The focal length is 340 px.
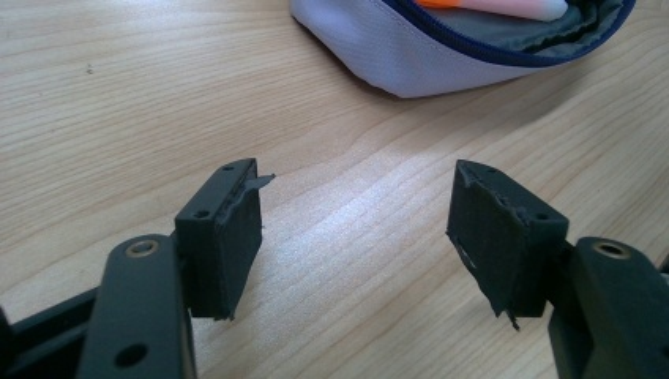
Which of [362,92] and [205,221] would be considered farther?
[362,92]

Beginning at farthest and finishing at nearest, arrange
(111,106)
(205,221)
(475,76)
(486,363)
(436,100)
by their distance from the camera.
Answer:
1. (436,100)
2. (475,76)
3. (111,106)
4. (486,363)
5. (205,221)

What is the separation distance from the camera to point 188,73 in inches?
6.15

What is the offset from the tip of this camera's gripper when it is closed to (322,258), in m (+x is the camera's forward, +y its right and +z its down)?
(0.012, -0.014, 0.023)

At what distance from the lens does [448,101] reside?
7.19 inches

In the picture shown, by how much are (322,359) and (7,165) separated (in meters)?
0.13

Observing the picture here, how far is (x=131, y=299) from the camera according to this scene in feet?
0.18

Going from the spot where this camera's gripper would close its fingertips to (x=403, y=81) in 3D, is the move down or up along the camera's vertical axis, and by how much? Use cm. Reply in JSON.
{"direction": "up", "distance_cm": 5.2}

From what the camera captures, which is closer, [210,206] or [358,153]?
[210,206]

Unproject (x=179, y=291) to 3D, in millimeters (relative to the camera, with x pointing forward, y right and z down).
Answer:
(58, -27, 17)

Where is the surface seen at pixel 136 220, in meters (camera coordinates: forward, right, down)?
(0.117, -0.068, 0.011)

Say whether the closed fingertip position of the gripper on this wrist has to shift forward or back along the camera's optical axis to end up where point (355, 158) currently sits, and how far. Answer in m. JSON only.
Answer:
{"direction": "forward", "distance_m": 0.038}

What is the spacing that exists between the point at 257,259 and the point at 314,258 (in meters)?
0.02

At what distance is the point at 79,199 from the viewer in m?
0.12

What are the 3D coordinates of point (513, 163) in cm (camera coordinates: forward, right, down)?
(16.8, 8.8, -1.3)

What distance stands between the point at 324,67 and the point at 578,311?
0.15 meters

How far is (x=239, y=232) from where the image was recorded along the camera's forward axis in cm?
8.0

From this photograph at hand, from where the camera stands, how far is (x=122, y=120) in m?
0.14

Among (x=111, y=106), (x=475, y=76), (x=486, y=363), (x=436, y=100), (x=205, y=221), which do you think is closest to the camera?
(x=205, y=221)

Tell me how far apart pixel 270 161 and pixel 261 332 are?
65 millimetres

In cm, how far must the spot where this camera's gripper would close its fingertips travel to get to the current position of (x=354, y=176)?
3.4

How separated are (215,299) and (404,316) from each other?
0.07 metres

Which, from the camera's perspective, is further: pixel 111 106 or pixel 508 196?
pixel 111 106

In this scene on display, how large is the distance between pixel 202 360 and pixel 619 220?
0.621 feet

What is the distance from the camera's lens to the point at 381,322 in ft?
0.38

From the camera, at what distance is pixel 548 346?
12.3 cm

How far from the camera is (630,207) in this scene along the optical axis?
0.17 metres
